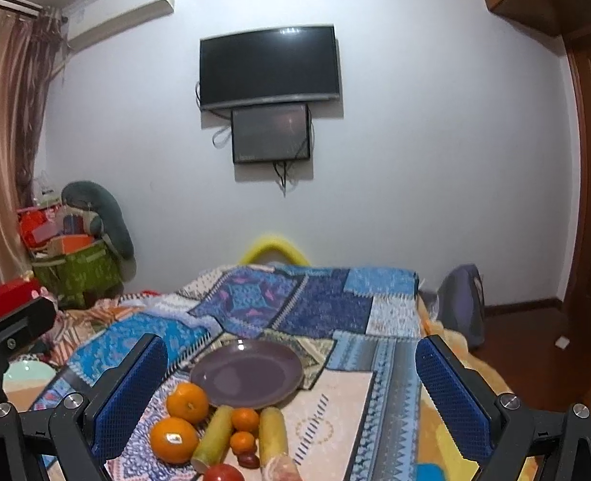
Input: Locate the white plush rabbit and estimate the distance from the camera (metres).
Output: No white plush rabbit in view, so I can't say.
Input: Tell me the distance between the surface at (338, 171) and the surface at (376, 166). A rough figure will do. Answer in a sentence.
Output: That's roughly 0.2 m.
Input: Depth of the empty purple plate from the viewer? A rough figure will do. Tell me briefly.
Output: Maybe 0.5 m.
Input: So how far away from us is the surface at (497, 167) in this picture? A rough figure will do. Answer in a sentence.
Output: I'd estimate 1.4 m.
